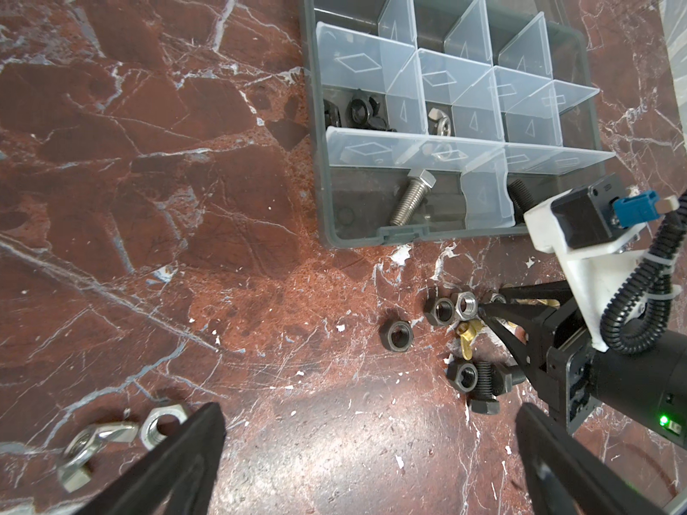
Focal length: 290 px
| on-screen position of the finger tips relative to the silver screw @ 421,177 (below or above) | below |
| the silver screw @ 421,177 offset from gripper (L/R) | right 4 centimetres |
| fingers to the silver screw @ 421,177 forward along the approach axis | 18 centimetres |
